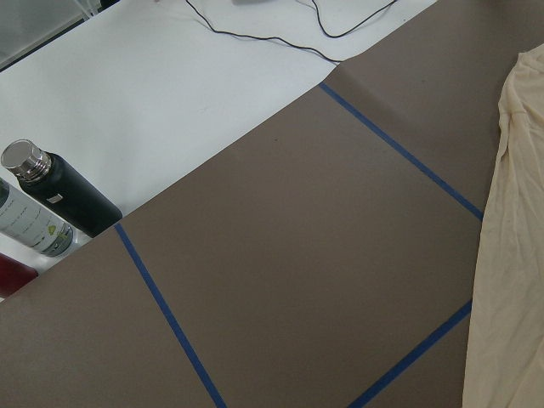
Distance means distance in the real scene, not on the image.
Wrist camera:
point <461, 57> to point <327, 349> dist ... 0.512m
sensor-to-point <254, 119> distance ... 0.792m
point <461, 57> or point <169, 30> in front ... point <461, 57>
